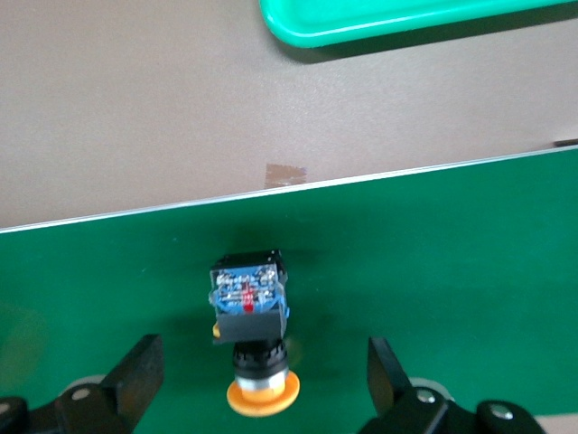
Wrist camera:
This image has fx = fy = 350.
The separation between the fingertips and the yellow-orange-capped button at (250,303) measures 25 mm.
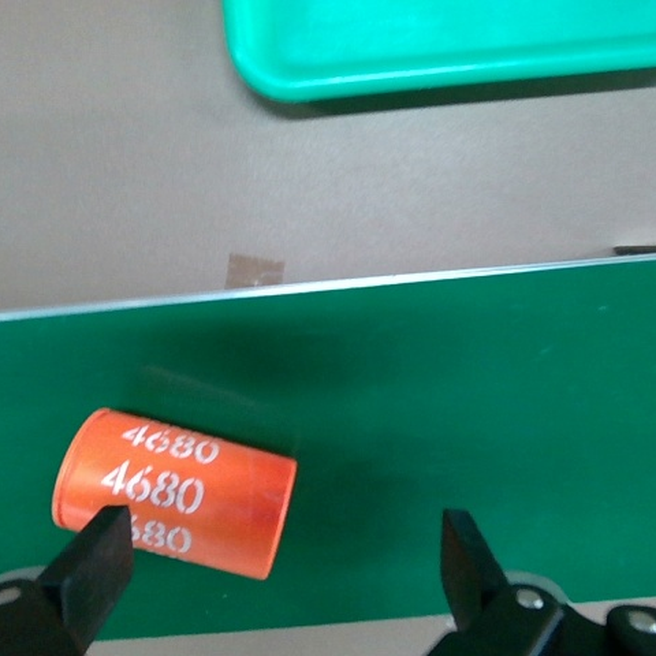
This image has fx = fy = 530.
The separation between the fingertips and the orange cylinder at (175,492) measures 52 mm.
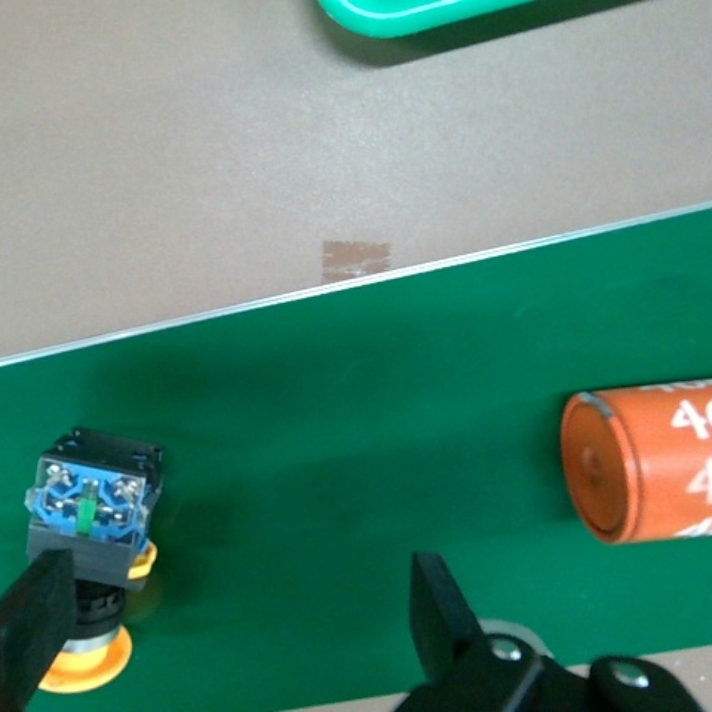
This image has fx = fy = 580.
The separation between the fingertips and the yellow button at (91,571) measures 45 mm.
